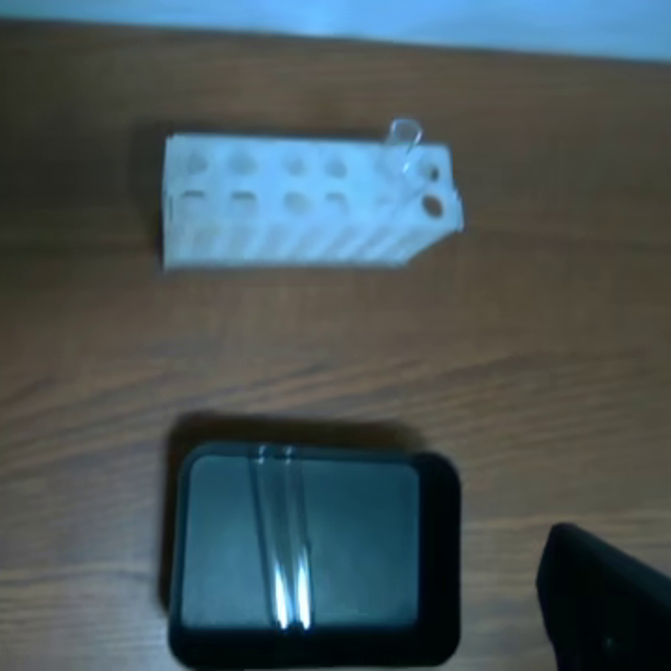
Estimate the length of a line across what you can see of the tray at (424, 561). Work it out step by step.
True size ≈ 18.5 cm
Edges: (172, 555), (459, 555)
Size in pixels = 459 − 172 = 287 px
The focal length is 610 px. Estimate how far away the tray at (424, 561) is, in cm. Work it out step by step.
Distance = focal length × true size / size in pixels = 610 × 18.5 / 287 = 39.3 cm
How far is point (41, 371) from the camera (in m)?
0.397
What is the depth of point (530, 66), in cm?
51.8
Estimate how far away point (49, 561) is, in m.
0.377
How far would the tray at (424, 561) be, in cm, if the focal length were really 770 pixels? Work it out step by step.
Distance = focal length × true size / size in pixels = 770 × 18.5 / 287 = 49.6 cm
